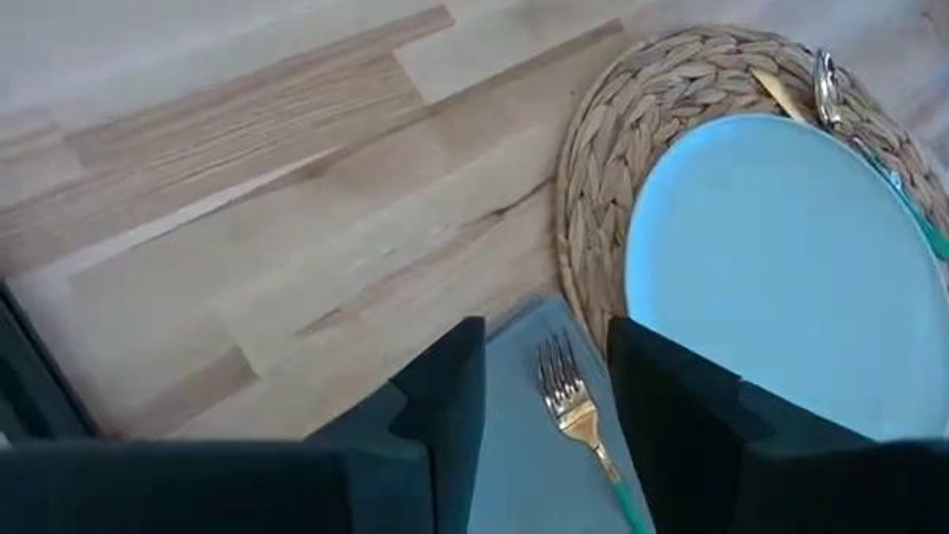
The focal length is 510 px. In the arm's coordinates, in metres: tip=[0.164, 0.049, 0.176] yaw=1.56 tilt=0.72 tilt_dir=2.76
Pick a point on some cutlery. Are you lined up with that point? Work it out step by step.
Cutlery: at (825, 71)
Going straight down, the gripper lands at: (427, 391)
Gap right in the image ≈ 0.294 m
Gap up in the image ≈ 0.246 m
Image right, in the arm's axes = (cos(yaw), sin(yaw)) = (cos(1.56), sin(1.56)) = (0.011, 1.000)
Image up, in the arm's axes = (-sin(yaw), cos(yaw)) = (-1.000, 0.011)
Move = gap right · image right + gap up · image up = 0.294 · (0.011, 1.000) + 0.246 · (-1.000, 0.011) = (-0.243, 0.297) m
Goal = tip + move = (0.164, 0.049) + (-0.243, 0.297) = (-0.079, 0.346) m
Distance to move = √((-0.243)² + 0.297²) = 0.384 m
Lined up (within 0.02 m)? 0.384 ≥ 0.02, so no
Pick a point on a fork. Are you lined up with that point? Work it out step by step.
Fork: at (561, 385)
Going straight down, the gripper lands at: (427, 391)
Gap right in the image ≈ 0.076 m
Gap up in the image ≈ 0.005 m
Image right, in the arm's axes = (cos(yaw), sin(yaw)) = (cos(1.56), sin(1.56)) = (0.011, 1.000)
Image up, in the arm's axes = (-sin(yaw), cos(yaw)) = (-1.000, 0.011)
Move = gap right · image right + gap up · image up = 0.076 · (0.011, 1.000) + 0.005 · (-1.000, 0.011) = (-0.004, 0.076) m
Goal = tip + move = (0.164, 0.049) + (-0.004, 0.076) = (0.160, 0.125) m
Distance to move = √((-0.004)² + 0.076²) = 0.076 m
Lined up (within 0.02 m)? 0.076 ≥ 0.02, so no
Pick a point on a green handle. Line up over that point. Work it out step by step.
Green handle: at (628, 511)
Going straight down, the gripper lands at: (427, 391)
Gap right in the image ≈ 0.117 m
Gap up in the image ≈ -0.064 m
Image right, in the arm's axes = (cos(yaw), sin(yaw)) = (cos(1.56), sin(1.56)) = (0.011, 1.000)
Image up, in the arm's axes = (-sin(yaw), cos(yaw)) = (-1.000, 0.011)
Move = gap right · image right + gap up · image up = 0.117 · (0.011, 1.000) + (-0.064) · (-1.000, 0.011) = (0.065, 0.116) m
Goal = tip + move = (0.164, 0.049) + (0.065, 0.116) = (0.229, 0.165) m
Distance to move = √(0.065² + 0.116²) = 0.133 m
Already lined up (within 0.02 m)? 0.133 ≥ 0.02, so no
